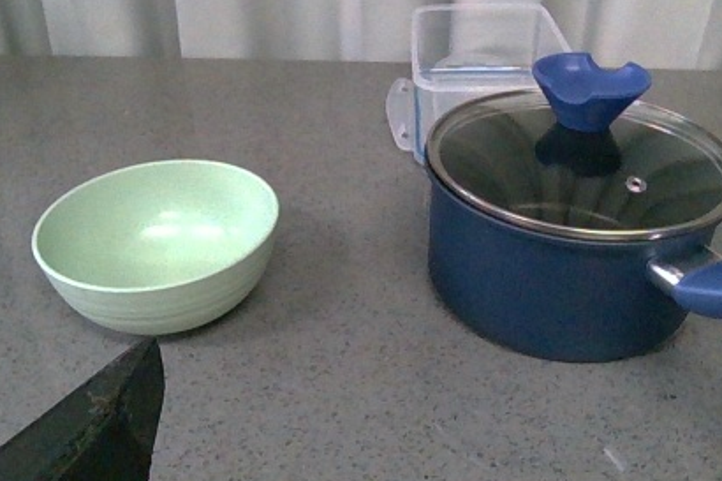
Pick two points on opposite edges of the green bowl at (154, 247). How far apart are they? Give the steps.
Real size ≈ 12.7 cm
Opposite edges: (32, 247), (272, 247)
Apparent size = 272 - 32 = 240 px
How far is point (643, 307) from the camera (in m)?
0.352
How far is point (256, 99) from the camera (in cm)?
68.4
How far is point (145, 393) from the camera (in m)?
0.094
